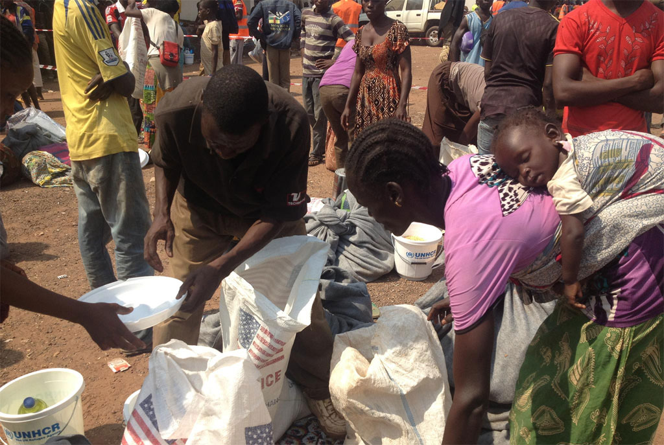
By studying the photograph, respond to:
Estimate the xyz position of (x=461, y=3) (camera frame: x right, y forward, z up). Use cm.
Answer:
(233, 995, 395)

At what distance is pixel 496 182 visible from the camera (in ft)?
5.17

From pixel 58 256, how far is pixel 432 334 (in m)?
3.42

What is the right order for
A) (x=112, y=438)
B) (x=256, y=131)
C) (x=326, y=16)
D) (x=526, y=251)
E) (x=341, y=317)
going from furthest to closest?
(x=326, y=16) → (x=341, y=317) → (x=112, y=438) → (x=256, y=131) → (x=526, y=251)

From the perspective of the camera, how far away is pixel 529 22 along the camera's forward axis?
3.57 meters

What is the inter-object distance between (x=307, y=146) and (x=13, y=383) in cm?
160

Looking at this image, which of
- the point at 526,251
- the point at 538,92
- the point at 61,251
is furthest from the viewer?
the point at 61,251

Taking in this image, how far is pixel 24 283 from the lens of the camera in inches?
66.7

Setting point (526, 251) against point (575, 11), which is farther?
point (575, 11)

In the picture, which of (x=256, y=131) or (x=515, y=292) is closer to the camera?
(x=256, y=131)

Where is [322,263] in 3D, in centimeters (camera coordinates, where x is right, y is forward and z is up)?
(-4, 236, -17)

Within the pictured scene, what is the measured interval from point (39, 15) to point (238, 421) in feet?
41.1

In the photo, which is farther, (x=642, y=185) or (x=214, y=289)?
(x=214, y=289)

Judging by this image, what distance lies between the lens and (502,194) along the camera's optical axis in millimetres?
1523

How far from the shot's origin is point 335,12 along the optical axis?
7.20 metres

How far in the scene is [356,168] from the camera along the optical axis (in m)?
1.63

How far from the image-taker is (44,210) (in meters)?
5.41

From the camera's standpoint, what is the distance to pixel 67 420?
2260 millimetres

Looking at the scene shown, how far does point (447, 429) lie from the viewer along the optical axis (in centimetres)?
155

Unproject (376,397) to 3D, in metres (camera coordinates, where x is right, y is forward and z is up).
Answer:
(0.17, 2.17, -0.69)

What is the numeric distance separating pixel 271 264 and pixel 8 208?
4199 mm

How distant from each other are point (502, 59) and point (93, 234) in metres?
2.85

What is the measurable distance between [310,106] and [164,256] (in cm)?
320
